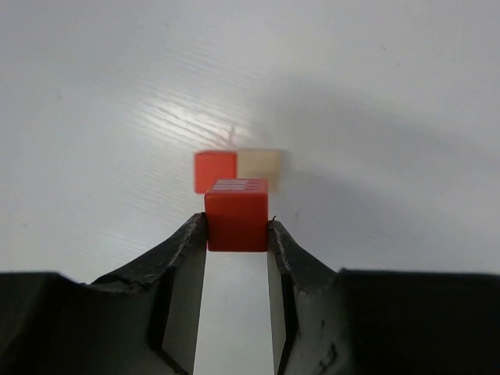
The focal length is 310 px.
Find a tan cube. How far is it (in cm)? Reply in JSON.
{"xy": [255, 163], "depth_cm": 21.7}
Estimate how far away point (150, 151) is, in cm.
24.8
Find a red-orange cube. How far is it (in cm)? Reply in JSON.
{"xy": [235, 202], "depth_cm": 14.2}
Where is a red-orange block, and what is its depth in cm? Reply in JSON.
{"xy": [223, 168], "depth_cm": 21.4}
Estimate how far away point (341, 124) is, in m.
0.238
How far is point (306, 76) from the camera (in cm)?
23.3
